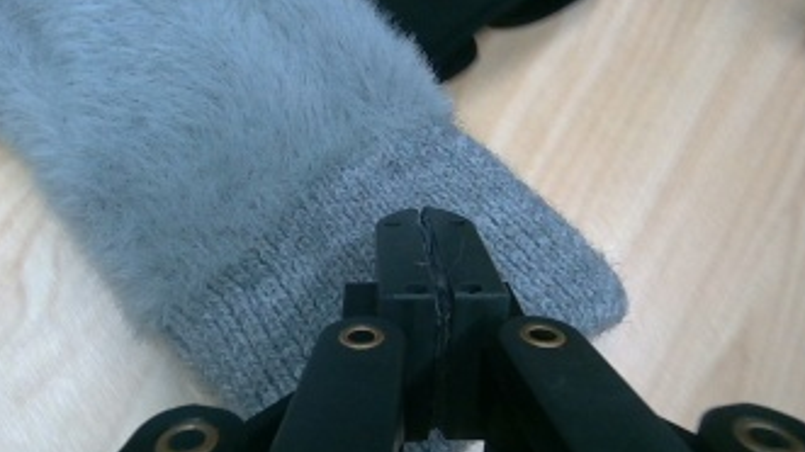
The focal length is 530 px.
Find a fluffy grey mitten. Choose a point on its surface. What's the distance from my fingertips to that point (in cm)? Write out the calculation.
Where the fingertips would meet: at (431, 274), depth: about 11.2 cm
Fluffy grey mitten: at (217, 105), depth: about 13.7 cm
Ahead = object depth - fingertip depth = 13.7 - 11.2 = 2.5 cm
Right of the fingertips: about -5.3 cm
Down from the fingertips: about -4.4 cm
Straight-line distance = sqrt(ahead^2 + right^2 + down^2) = sqrt(2.5^2 + (-5.3)^2 + (-4.4)^2) = 7.3 cm
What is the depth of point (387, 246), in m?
0.10
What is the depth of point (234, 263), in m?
0.12
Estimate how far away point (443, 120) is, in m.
0.14
